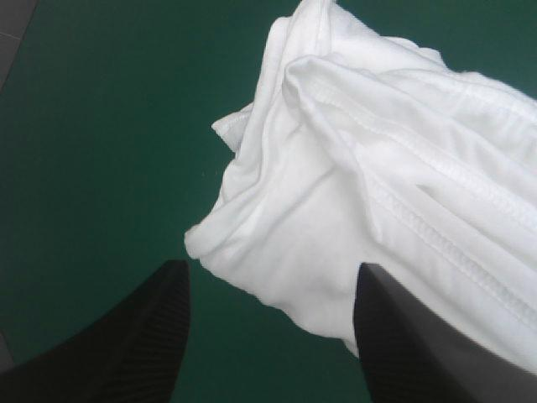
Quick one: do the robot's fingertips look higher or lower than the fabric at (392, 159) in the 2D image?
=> lower
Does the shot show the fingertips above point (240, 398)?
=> yes
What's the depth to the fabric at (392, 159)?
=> 213 mm
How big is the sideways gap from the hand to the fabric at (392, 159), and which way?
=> right 62 mm
